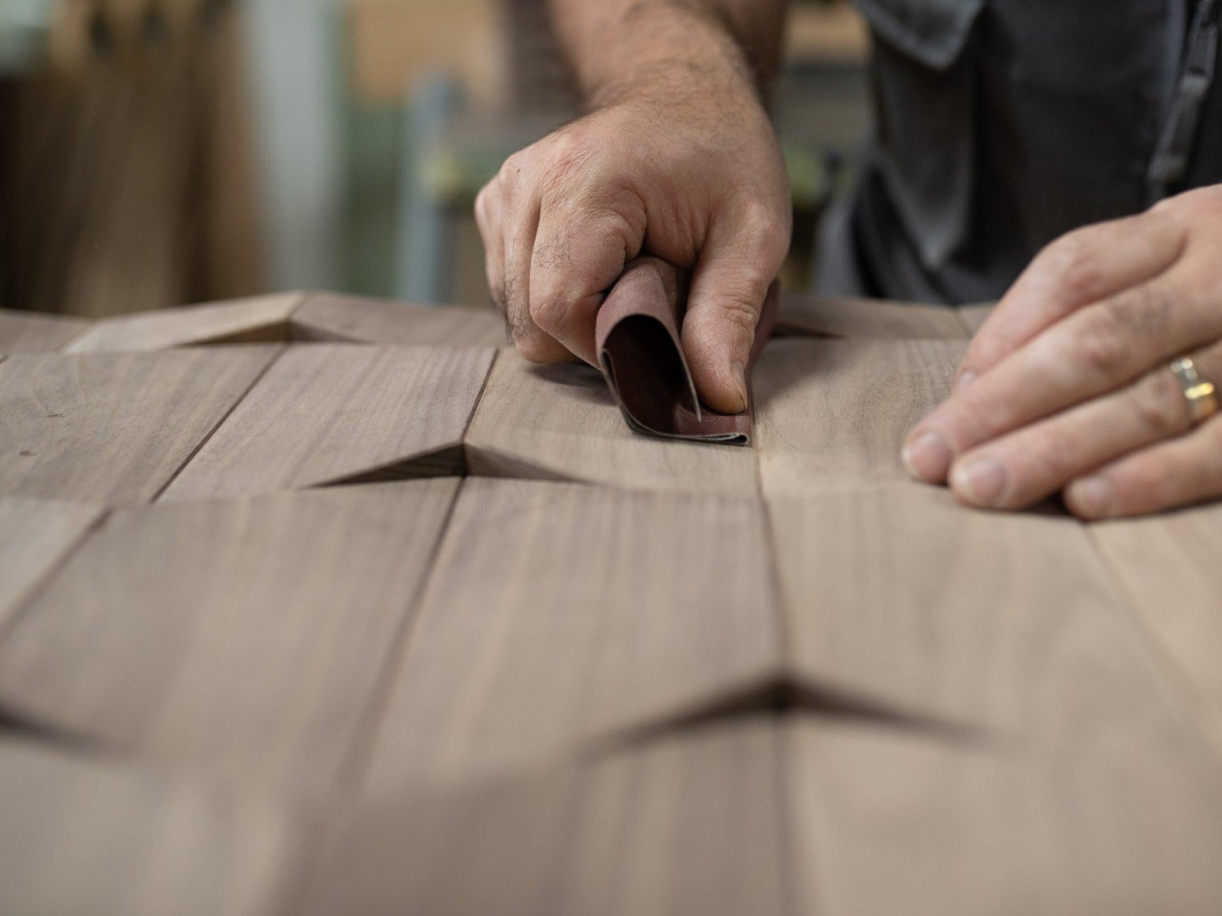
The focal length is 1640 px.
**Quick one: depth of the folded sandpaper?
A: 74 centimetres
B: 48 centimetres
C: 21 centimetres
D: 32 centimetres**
B

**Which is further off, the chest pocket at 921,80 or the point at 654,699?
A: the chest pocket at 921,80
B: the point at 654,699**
A

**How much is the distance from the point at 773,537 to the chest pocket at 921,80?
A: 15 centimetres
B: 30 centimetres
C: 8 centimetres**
B

